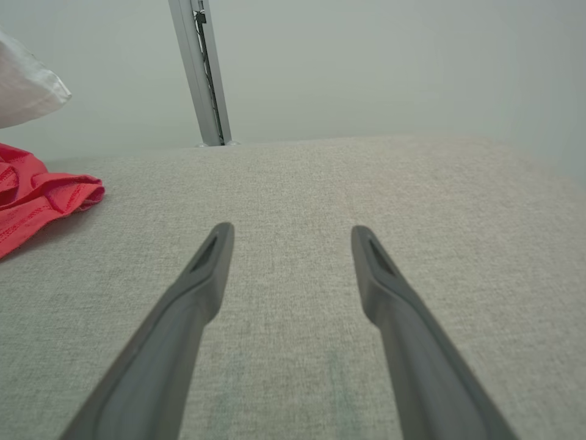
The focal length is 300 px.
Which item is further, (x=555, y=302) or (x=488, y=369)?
(x=555, y=302)

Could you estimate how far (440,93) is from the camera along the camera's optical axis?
58.0 centimetres

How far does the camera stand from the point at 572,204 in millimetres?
236

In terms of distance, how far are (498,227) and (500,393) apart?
127 mm

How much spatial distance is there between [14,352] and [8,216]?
107 mm

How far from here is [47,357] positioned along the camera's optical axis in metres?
0.150

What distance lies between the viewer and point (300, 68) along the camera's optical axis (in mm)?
552

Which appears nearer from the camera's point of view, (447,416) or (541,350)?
(447,416)

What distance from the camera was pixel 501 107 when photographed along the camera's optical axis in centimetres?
59.5

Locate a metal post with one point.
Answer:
[200, 74]

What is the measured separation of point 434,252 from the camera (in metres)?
0.197

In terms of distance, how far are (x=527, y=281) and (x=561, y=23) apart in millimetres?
603

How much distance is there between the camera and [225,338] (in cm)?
15.5

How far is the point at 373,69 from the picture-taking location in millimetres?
554

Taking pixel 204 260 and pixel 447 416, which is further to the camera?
pixel 204 260

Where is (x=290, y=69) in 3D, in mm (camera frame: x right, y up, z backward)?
(-4, 281, -553)

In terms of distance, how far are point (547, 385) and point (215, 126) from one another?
2.069ft

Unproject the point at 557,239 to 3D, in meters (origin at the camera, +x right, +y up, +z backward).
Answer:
(0.185, -0.014, -0.202)
